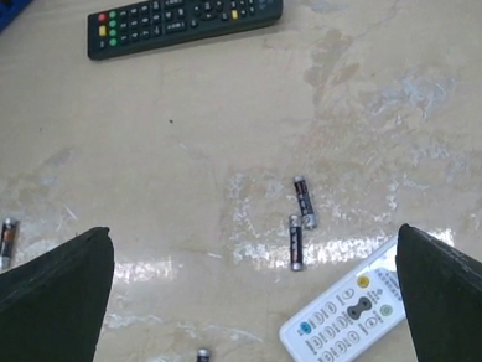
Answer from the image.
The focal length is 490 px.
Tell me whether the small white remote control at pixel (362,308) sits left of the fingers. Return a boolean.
false

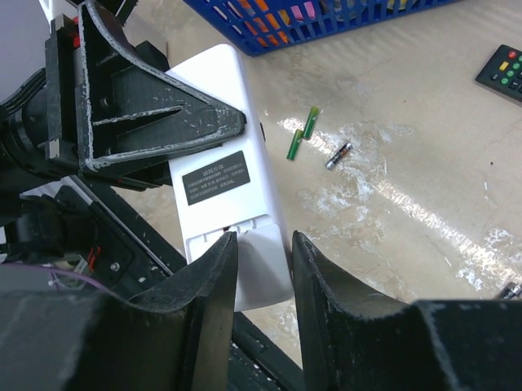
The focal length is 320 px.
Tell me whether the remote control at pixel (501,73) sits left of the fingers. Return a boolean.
false

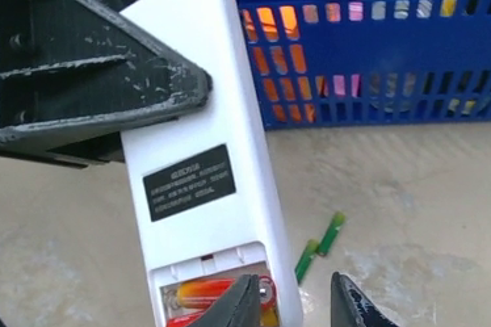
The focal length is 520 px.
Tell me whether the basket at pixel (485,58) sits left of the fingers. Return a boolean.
false

